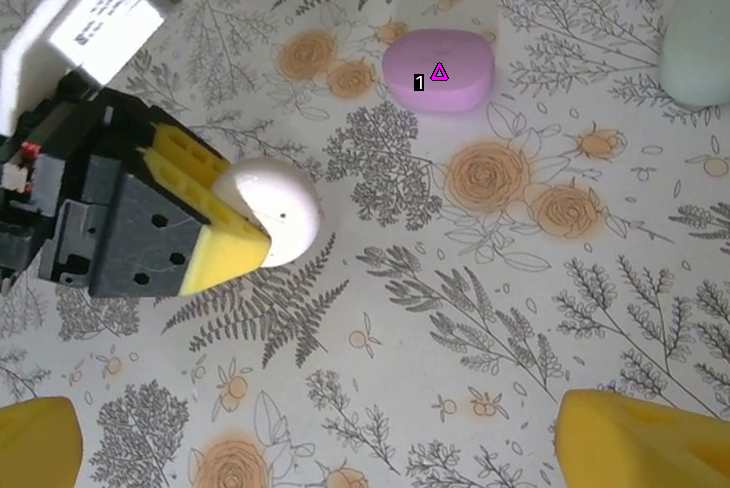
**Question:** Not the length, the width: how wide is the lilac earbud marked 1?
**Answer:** 57 millimeters

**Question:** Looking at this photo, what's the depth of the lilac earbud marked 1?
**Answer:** 278 millimeters

